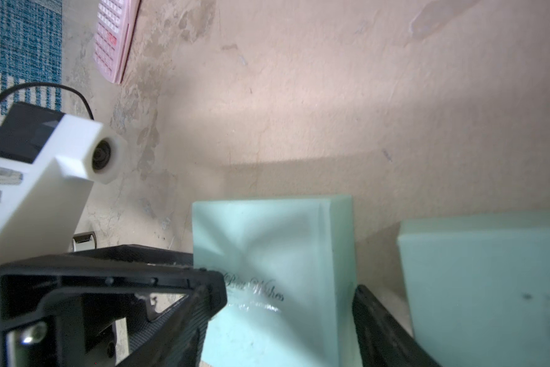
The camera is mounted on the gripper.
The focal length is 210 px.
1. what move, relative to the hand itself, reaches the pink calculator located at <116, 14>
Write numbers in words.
left nineteen centimetres, up fourteen centimetres, forward twenty-two centimetres
